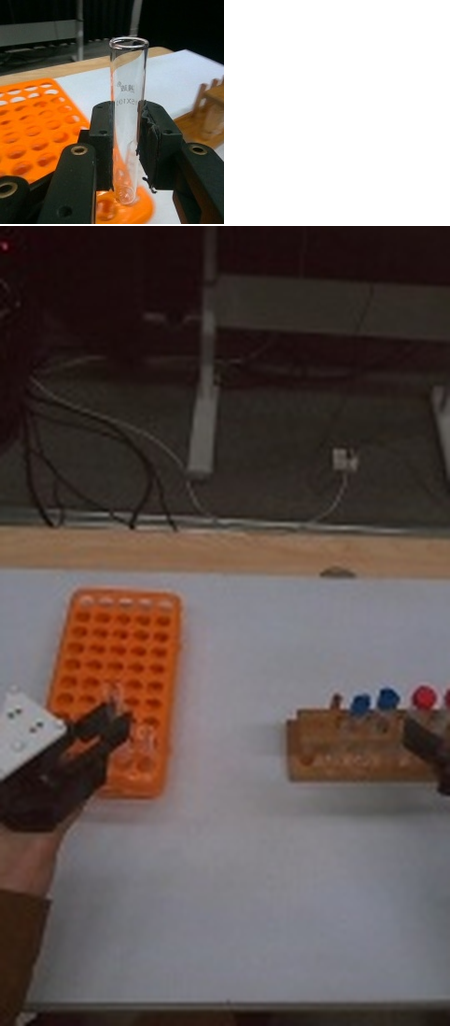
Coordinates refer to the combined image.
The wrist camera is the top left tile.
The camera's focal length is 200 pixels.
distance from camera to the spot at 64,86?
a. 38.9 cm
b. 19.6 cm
a
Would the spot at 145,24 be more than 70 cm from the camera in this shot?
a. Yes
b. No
a
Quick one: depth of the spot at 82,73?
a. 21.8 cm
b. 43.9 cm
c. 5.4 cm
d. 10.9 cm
b
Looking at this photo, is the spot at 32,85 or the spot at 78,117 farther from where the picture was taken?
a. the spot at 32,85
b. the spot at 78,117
a
